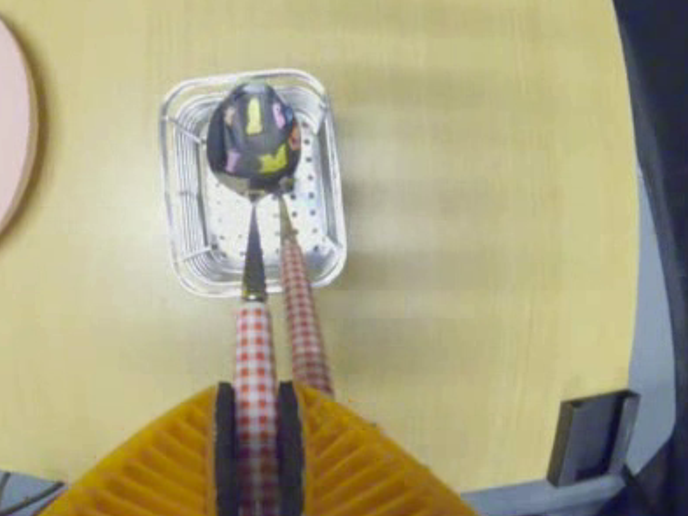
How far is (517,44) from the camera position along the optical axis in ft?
1.087

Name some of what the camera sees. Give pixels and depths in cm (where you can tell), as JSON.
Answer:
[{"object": "spoon", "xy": [252, 137]}, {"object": "wire cutlery holder", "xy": [184, 198]}, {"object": "wooden table", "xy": [440, 84], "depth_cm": 33.1}]

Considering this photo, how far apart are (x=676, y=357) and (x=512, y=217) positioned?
854mm

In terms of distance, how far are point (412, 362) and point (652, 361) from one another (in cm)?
84.0

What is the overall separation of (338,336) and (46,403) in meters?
0.196

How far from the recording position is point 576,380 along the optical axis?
0.343 metres

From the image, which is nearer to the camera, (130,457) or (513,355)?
(130,457)

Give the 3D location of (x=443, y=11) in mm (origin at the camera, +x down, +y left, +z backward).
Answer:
(-178, -69, -328)

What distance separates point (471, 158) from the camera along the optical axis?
334 mm

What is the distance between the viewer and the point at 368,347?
1.097 feet

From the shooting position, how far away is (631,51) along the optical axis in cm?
88.4

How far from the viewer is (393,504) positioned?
3.79 inches

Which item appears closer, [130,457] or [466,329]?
[130,457]

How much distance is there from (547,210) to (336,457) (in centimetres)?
26.9

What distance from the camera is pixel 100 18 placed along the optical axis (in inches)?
12.33

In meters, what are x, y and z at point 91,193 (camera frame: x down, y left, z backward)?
(-0.042, 0.155, -0.323)

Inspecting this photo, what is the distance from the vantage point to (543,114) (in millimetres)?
335

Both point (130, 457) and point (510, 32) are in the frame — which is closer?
point (130, 457)
